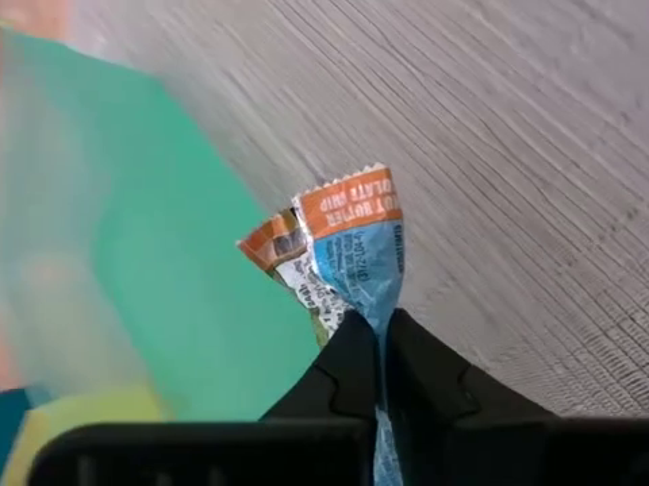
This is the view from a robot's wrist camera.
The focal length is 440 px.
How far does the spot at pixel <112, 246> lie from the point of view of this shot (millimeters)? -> About 312 millimeters.
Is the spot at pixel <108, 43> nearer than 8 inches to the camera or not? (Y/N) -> N.
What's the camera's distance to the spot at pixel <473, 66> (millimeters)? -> 140 millimeters from the camera.
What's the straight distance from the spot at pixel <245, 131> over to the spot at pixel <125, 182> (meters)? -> I get 0.122 meters.
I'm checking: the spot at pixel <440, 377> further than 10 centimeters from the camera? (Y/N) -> N.
